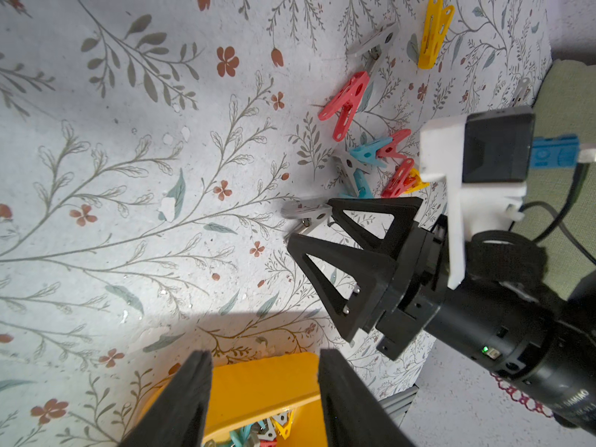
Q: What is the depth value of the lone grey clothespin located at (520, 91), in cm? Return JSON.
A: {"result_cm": 46.3}
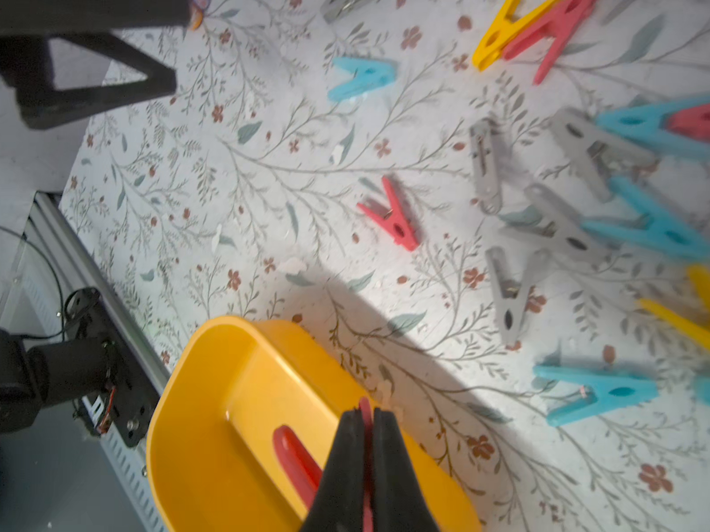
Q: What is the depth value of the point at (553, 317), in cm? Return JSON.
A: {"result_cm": 17.9}
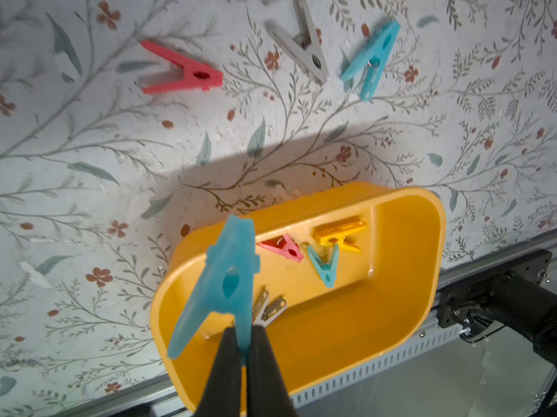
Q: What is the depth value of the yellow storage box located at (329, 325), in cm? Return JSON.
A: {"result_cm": 26.4}
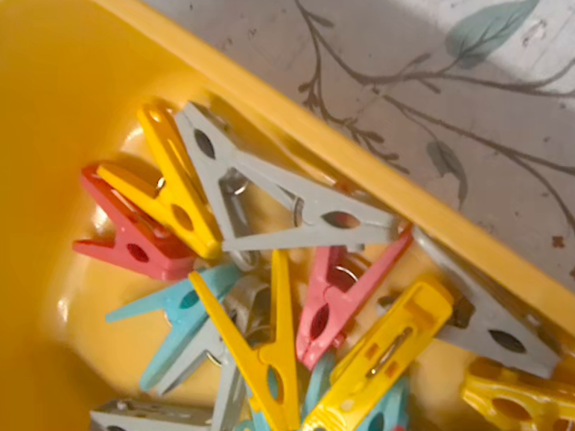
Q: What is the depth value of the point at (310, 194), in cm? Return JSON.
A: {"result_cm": 15.6}
